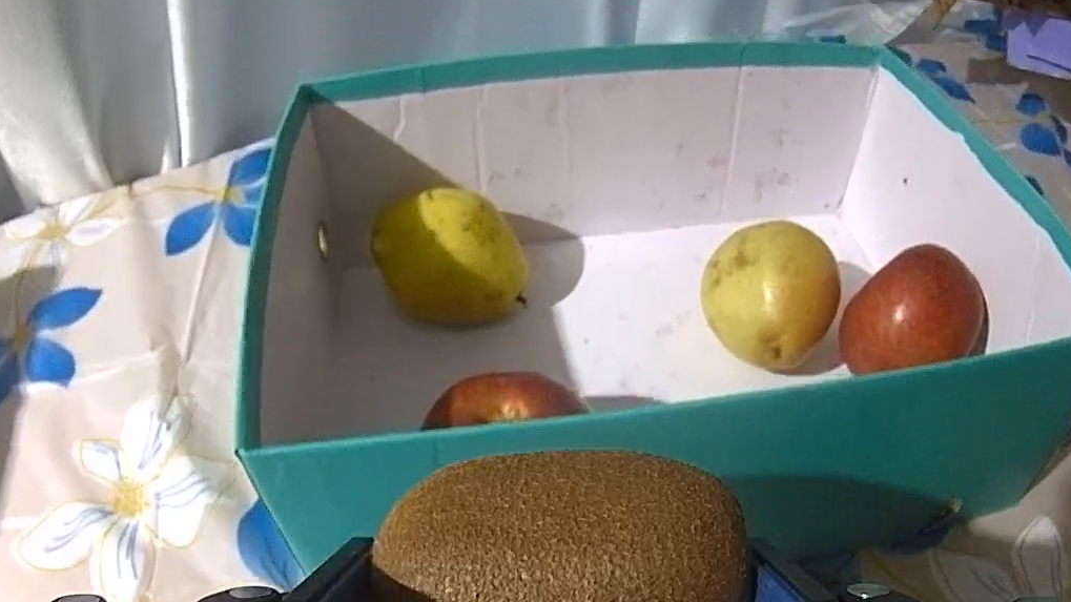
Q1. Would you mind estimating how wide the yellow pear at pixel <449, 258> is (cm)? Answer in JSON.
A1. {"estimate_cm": 6.1}

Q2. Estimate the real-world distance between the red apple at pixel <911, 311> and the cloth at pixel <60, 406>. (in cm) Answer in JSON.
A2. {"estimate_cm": 39.3}

